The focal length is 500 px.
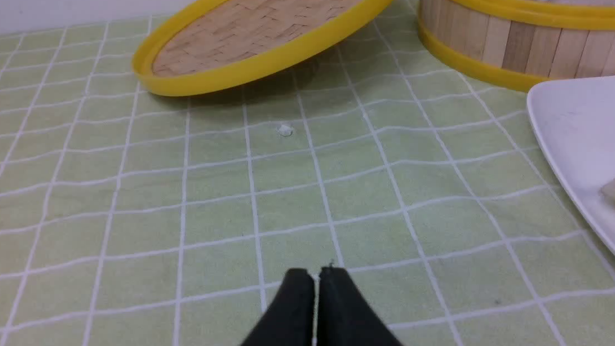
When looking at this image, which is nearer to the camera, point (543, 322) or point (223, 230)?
point (543, 322)

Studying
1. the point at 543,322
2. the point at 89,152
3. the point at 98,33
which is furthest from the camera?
the point at 98,33

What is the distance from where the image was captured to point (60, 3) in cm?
57.3

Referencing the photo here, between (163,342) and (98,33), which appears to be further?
(98,33)

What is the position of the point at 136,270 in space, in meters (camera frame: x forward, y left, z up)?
(0.280, 0.096, -0.055)

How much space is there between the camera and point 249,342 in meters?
0.08

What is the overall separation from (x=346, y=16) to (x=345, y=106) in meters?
0.07

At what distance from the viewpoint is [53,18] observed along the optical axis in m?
0.58

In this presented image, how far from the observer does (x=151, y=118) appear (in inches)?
15.93

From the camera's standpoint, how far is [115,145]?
14.93 inches

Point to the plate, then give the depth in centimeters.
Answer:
(574, 124), 33.9 centimeters

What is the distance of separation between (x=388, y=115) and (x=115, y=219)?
206mm

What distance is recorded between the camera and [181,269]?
0.28m

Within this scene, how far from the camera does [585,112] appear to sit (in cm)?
34.5

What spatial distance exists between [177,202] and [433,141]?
0.18 meters

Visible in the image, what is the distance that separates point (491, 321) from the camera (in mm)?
232

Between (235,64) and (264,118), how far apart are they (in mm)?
53

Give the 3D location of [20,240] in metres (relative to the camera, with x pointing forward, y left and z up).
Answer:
(0.306, 0.175, -0.041)
